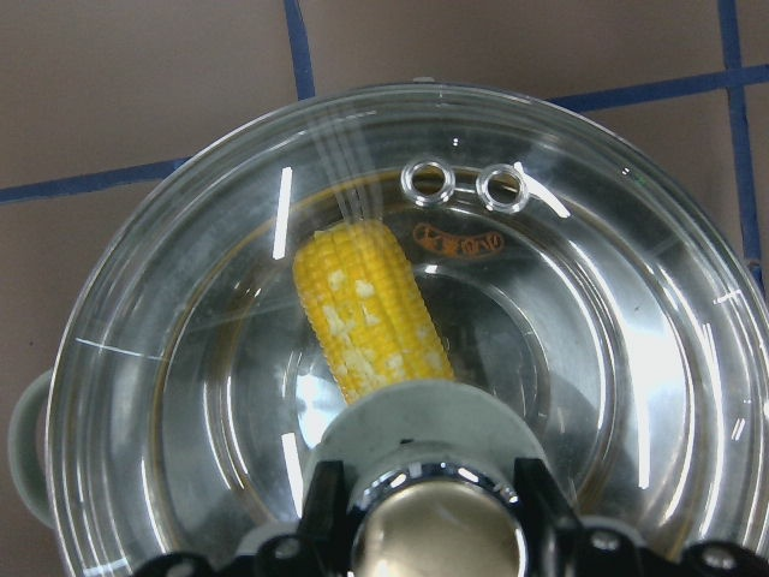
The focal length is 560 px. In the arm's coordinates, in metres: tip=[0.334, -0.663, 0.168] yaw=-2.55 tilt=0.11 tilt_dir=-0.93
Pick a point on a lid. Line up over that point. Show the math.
Lid: at (585, 295)
Going straight down, the gripper lands at: (428, 489)
Offset right in the image ~ 0.075 m
Offset up in the image ~ 0.053 m
Image right, in the arm's axes = (cos(yaw), sin(yaw)) = (cos(-2.55), sin(-2.55)) = (-0.830, -0.558)
Image up, in the arm's axes = (-sin(yaw), cos(yaw)) = (0.558, -0.830)
Move = offset right * image right + offset up * image up = 0.075 * (-0.830, -0.558) + 0.053 * (0.558, -0.830) = (-0.033, -0.086) m
Target = tip + move = (0.334, -0.663) + (-0.033, -0.086) = (0.301, -0.749) m
Length of the move = sqrt((-0.033)**2 + (-0.086)**2) = 0.092 m
Lined up before the move (within 0.02 m)? 0.092 >= 0.02, so no
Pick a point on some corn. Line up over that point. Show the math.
Corn: at (356, 285)
Going straight down, the gripper lands at: (428, 489)
Offset right in the image ~ -0.023 m
Offset up in the image ~ 0.059 m
Image right, in the arm's axes = (cos(yaw), sin(yaw)) = (cos(-2.55), sin(-2.55)) = (-0.830, -0.558)
Image up, in the arm's axes = (-sin(yaw), cos(yaw)) = (0.558, -0.830)
Move = offset right * image right + offset up * image up = -0.023 * (-0.830, -0.558) + 0.059 * (0.558, -0.830) = (0.052, -0.036) m
Target = tip + move = (0.334, -0.663) + (0.052, -0.036) = (0.386, -0.699) m
Length of the move = sqrt(0.052**2 + (-0.036)**2) = 0.063 m
Lined up before the move (within 0.02 m)? 0.063 >= 0.02, so no
